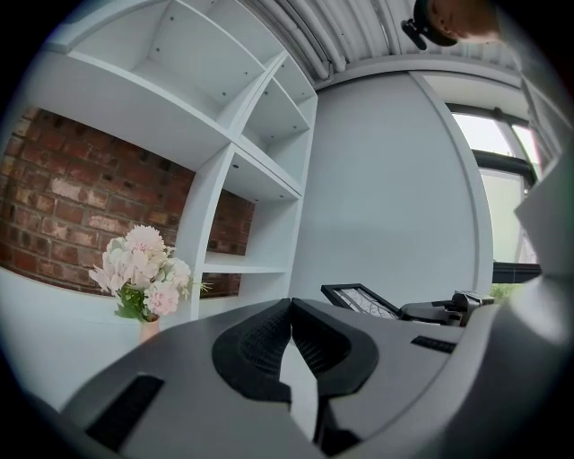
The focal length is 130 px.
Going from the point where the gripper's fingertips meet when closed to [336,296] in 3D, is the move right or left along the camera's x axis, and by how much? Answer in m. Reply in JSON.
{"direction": "right", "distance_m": 0.080}

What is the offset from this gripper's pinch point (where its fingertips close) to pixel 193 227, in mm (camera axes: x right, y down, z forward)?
(-208, -61, 140)

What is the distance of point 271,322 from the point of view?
7.7cm

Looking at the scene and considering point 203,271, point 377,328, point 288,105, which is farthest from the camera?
point 288,105

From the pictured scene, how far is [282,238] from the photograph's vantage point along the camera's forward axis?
458mm

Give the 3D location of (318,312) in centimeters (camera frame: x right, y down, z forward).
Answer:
(2.0, 5.4, 8.1)

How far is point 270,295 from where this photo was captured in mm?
435

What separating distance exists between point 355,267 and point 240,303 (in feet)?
1.803

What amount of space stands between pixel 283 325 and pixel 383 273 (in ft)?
2.067

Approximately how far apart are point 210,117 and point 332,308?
641 mm

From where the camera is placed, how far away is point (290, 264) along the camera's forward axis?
1.406 feet

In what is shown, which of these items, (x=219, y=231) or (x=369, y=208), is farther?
(x=369, y=208)

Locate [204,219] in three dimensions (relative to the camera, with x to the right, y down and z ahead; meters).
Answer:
(-0.154, -0.021, 0.222)

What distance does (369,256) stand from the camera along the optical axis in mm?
585

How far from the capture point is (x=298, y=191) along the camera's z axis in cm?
44.7

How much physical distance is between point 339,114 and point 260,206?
1.033 meters

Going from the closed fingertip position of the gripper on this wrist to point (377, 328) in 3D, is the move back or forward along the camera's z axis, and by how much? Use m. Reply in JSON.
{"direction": "back", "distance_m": 0.055}

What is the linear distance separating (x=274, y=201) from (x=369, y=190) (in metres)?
0.507

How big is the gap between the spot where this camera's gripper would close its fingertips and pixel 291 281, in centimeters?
73.1

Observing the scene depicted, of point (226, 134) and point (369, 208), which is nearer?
point (226, 134)

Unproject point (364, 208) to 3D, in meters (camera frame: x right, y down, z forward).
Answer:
(0.390, -0.116, 0.643)

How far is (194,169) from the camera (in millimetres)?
370

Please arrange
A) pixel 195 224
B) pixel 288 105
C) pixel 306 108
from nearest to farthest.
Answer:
pixel 195 224 < pixel 288 105 < pixel 306 108

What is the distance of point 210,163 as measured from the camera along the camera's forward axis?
11.42 inches

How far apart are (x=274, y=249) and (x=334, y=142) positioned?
2.811ft

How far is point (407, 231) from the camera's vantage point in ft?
1.649

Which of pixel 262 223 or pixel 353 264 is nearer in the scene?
pixel 262 223
